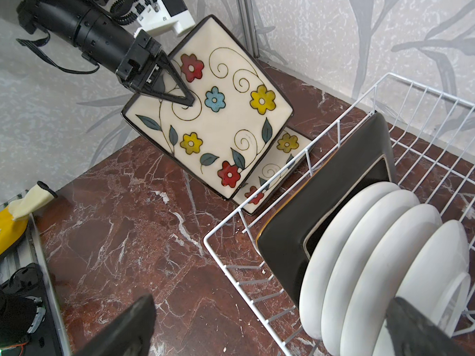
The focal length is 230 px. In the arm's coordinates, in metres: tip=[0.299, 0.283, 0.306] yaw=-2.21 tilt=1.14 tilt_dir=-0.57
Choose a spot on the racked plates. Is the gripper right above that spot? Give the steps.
Racked plates: pixel (378, 253)
Going straight down, the gripper lands at: (294, 350)
Offset right in the image ≈ 0.086 m
Offset up in the image ≈ 0.058 m
Image right, in the arm's axes = (cos(yaw), sin(yaw)) = (cos(-2.21), sin(-2.21)) = (-0.597, -0.803)
Image up, in the arm's axes = (-sin(yaw), cos(yaw)) = (0.803, -0.597)
Move = offset right × image right + offset up × image up = 0.086 × (-0.597, -0.803) + 0.058 × (0.803, -0.597) = (-0.005, -0.104) m
New position = tip + move = (0.299, 0.283) + (-0.005, -0.104) = (0.294, 0.179) m
Length of the move = √((-0.005)² + (-0.104)²) = 0.104 m
Lined up (within 0.02 m)? 0.104 ≥ 0.02, so no
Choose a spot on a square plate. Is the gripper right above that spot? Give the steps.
Square plate: pixel (331, 187)
Going straight down, the gripper lands at: (294, 350)
Offset right in the image ≈ 0.053 m
Offset up in the image ≈ 0.113 m
Image right, in the arm's axes = (cos(yaw), sin(yaw)) = (cos(-2.21), sin(-2.21)) = (-0.597, -0.803)
Image up, in the arm's axes = (-sin(yaw), cos(yaw)) = (0.803, -0.597)
Move = offset right × image right + offset up × image up = 0.053 × (-0.597, -0.803) + 0.113 × (0.803, -0.597) = (0.059, -0.110) m
New position = tip + move = (0.299, 0.283) + (0.059, -0.110) = (0.358, 0.173) m
Length of the move = √(0.059² + (-0.110)²) = 0.125 m
Lined up (within 0.02 m)? 0.125 ≥ 0.02, so no
